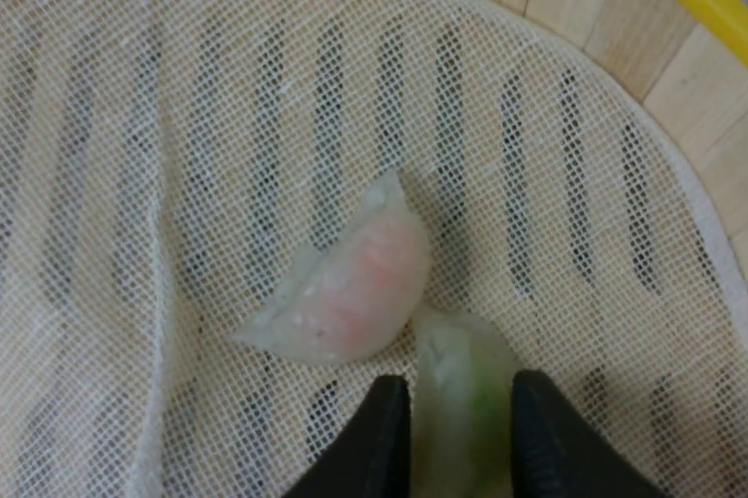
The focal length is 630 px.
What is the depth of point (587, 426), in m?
0.09
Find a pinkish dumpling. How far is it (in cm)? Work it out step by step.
Position in the image: (337, 312)
Endpoints: (295, 360), (412, 212)
Size in the image = √((412 - 295)² + (360 - 212)²) = 189 px
True size ≈ 3.9 cm
Depth = focal length · true size / size in the image = 630 · 3.9 / 189 = 13.0 cm
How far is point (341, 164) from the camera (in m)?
0.14
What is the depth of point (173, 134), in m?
0.14
